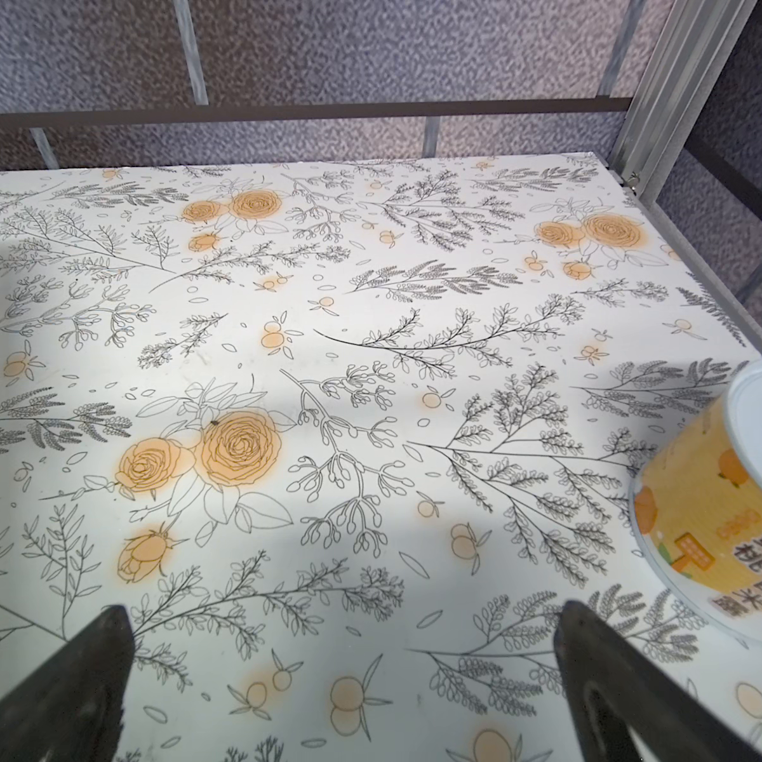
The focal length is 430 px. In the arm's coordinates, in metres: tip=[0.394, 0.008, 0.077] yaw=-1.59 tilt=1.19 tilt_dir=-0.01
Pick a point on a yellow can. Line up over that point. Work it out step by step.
Yellow can: at (759, 533)
Where the gripper would land: (345, 680)
Offset right in the picture ≈ 0.126 m
Offset up in the picture ≈ 0.030 m
Picture right, in the arm's axes = (cos(yaw), sin(yaw)) = (cos(-1.59), sin(-1.59)) = (-0.019, -1.000)
Picture up, in the arm's axes = (-sin(yaw), cos(yaw)) = (1.000, -0.019)
Move = offset right × picture right + offset up × picture up = 0.126 × (-0.019, -1.000) + 0.030 × (1.000, -0.019) = (0.028, -0.127) m
New position = tip + move = (0.394, 0.008) + (0.028, -0.127) = (0.422, -0.119) m
Length of the move = √(0.028² + (-0.127)²) = 0.130 m
Already lined up (within 0.02 m)? 0.130 ≥ 0.02, so no
